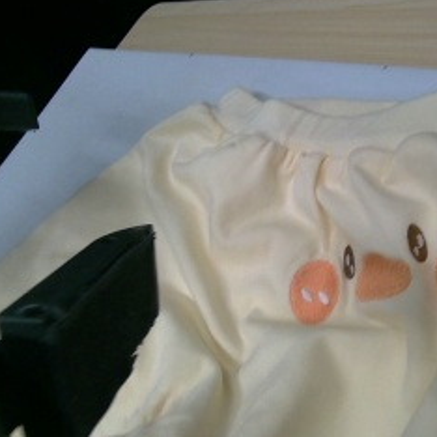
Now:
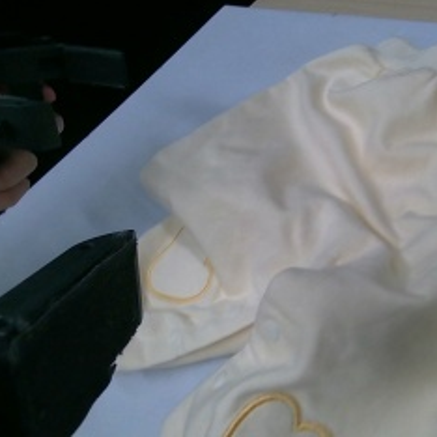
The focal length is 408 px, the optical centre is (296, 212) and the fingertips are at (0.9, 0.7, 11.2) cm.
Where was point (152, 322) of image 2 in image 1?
out of view
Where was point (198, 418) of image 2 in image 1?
out of view
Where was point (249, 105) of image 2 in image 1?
[89, 192]
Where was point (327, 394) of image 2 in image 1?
out of view
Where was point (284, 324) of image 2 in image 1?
out of view
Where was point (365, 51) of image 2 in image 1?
[204, 112]
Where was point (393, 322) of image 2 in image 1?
out of view
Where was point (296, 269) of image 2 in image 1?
out of view
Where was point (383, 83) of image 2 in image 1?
[216, 157]
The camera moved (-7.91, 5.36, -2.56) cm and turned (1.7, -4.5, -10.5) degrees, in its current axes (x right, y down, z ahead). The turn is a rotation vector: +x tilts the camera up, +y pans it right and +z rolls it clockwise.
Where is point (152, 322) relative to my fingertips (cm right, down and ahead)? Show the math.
Same point in image 1: out of view, so can't triangulate
Estimated depth ≈ 25.2 cm
Right of the camera = (x - centre x) · depth / focal length = (152 - 296) · 25.2 / 408 = -8.9 cm
Down from the camera = (y - centre y) · depth / focal length = (322 - 212) · 25.2 / 408 = 6.8 cm
From the fingertips = (right, down, depth) - fingertips = (-8.9, 6.8, 25.2) - (0.9, 0.7, 11.2) = (-9.8, 6.1, 14.0) cm
If I closed now, would that point be between the fingertips? no
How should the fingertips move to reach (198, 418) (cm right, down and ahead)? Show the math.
Same point in image 1: out of view, so can't triangulate
Estimated depth ≈ 18.5 cm
Right of the camera = (x - centre x) · depth / focal length = (198 - 296) · 18.5 / 408 = -4.4 cm
Down from the camera = (y - centre y) · depth / focal length = (418 - 212) · 18.5 / 408 = 9.3 cm
From the fingertips = (right, down, depth) - fingertips = (-4.4, 9.3, 18.5) - (0.9, 0.7, 11.2) = (-5.3, 8.6, 7.3) cm
If I closed now, would that point be between the fingertips? no
